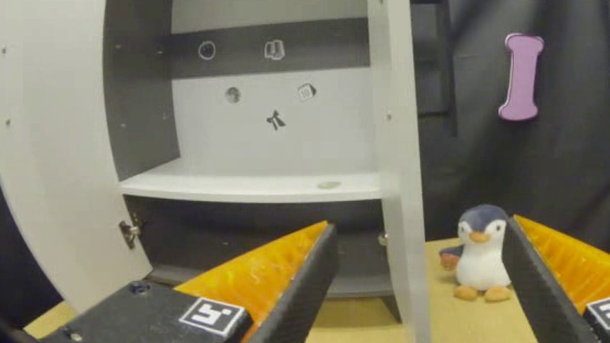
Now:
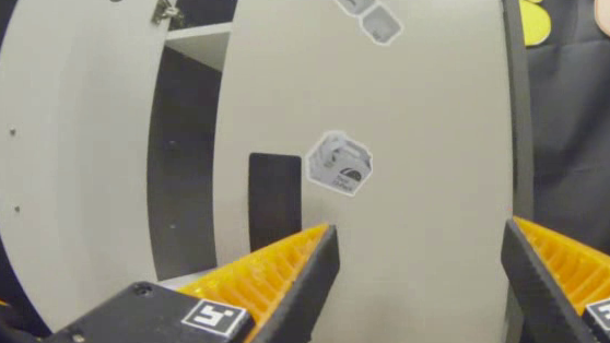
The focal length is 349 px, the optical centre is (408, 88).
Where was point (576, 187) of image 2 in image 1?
[456, 72]
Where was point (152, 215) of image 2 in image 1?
[109, 115]
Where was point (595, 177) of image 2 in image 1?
[472, 65]
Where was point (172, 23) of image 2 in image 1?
out of view
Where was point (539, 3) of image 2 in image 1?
out of view
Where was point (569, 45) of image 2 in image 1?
out of view
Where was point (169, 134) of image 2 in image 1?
[117, 43]
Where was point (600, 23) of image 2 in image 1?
out of view
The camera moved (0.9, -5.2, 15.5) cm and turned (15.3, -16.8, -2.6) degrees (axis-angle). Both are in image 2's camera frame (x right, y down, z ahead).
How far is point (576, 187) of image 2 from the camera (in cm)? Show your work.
Match in image 1: (456, 72)
Lens distortion: too large to triangulate
Estimated depth ≈ 76.8 cm
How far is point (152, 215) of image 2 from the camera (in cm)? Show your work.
Match in image 1: (109, 115)
Lens distortion: too large to triangulate
Estimated depth ≈ 39.2 cm
